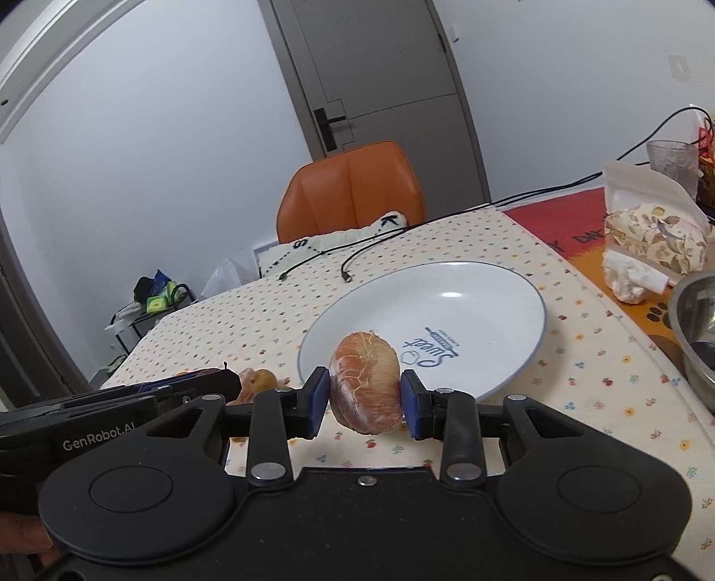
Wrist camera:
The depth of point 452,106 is 1.531 m.
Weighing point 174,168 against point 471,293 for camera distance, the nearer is point 471,293.
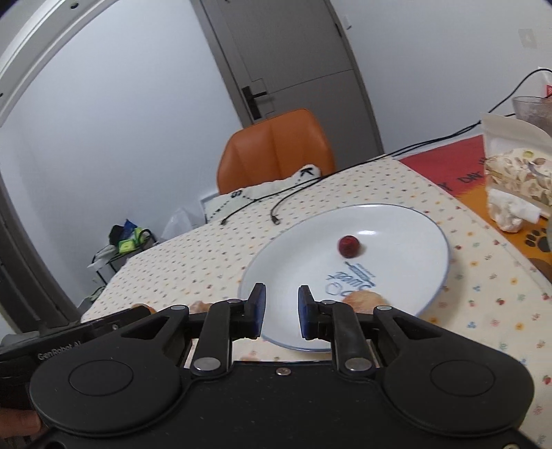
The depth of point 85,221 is 1.792 m.
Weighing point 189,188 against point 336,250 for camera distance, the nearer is point 336,250.
